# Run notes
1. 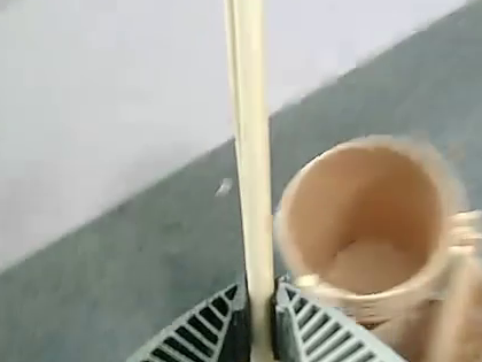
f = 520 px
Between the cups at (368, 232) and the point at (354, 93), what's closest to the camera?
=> the cups at (368, 232)
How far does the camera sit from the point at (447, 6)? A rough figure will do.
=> 49 centimetres
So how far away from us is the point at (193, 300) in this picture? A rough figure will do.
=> 42 centimetres
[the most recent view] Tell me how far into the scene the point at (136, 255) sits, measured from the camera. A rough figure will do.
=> 46 centimetres
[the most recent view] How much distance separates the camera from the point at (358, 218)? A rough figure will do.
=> 28 centimetres
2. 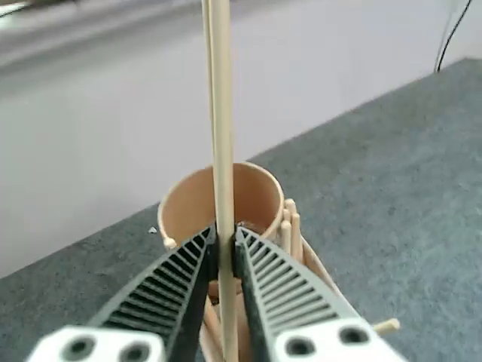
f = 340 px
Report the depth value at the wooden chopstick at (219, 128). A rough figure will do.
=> 11 centimetres
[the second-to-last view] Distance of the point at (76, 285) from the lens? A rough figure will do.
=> 47 centimetres
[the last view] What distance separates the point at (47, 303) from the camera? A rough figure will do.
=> 39 centimetres
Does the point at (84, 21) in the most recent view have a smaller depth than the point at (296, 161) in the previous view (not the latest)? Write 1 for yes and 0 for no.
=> 1
